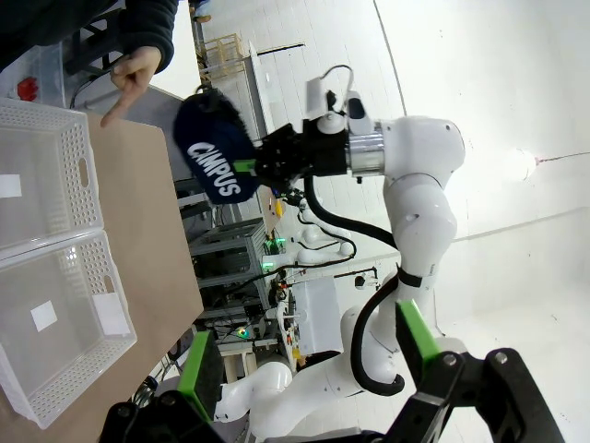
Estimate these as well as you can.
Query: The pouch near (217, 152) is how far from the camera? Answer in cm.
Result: 47.6 cm
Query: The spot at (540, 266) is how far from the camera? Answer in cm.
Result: 349.9 cm
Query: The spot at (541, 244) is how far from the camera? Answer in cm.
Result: 345.9 cm
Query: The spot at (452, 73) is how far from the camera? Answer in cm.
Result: 332.8 cm
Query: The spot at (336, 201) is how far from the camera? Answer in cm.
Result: 383.4 cm
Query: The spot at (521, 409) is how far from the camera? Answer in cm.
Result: 6.8 cm
